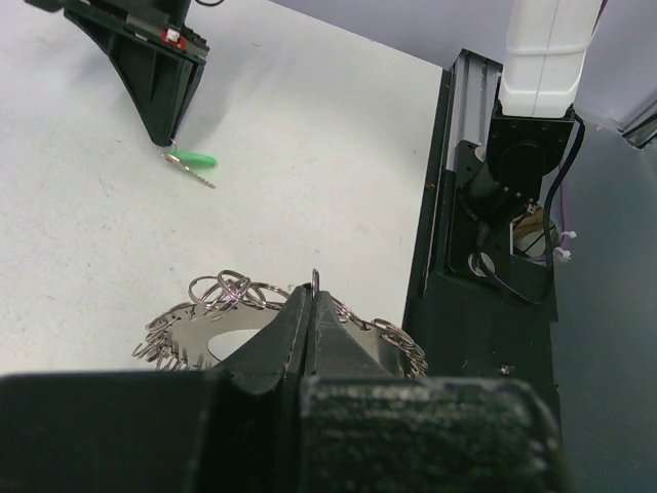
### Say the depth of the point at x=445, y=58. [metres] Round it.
0.63 m.

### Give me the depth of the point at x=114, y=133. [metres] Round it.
0.40 m.

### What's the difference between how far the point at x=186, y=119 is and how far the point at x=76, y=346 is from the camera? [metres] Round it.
0.13 m.

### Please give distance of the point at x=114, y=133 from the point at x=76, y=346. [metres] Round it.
0.22 m.

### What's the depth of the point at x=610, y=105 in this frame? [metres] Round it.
0.61 m.

